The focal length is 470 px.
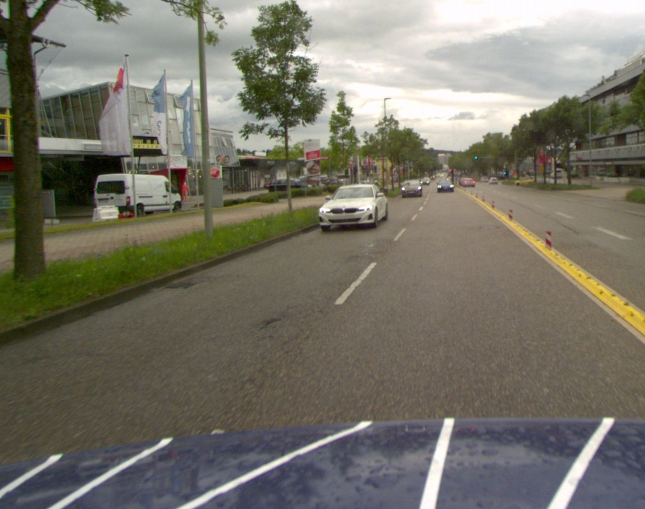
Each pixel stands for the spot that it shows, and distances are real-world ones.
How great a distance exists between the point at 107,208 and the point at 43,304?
69.4 feet

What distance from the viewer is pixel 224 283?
9.14 metres

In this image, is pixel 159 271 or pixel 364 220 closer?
pixel 159 271

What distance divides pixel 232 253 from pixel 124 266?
3.32 m

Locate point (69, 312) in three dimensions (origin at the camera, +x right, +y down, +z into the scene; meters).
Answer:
(-3.02, 0.66, 7.28)

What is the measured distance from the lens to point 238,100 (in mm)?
15823

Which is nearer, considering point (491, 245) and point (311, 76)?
point (491, 245)

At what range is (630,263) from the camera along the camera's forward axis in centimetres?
745

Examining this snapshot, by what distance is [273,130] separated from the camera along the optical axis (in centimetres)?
1732

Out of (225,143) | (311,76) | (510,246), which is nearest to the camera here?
(510,246)

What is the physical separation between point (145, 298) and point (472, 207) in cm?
1741

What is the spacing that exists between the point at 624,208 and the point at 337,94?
1595 cm

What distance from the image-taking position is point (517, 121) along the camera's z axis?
61.6m

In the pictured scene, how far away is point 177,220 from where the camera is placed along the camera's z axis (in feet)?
68.9

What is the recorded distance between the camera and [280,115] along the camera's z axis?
1700cm

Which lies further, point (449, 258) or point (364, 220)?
point (364, 220)

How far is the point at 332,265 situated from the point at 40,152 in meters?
31.0

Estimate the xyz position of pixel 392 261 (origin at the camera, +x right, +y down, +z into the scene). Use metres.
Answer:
(1.49, 0.15, 9.72)

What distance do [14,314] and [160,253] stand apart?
3846 mm

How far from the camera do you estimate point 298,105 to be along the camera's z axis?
17197 mm

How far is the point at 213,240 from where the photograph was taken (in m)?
12.3

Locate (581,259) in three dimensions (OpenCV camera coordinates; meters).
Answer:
(4.84, 0.19, 8.08)

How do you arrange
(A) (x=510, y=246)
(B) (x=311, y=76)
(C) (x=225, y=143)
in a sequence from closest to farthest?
(A) (x=510, y=246) < (B) (x=311, y=76) < (C) (x=225, y=143)
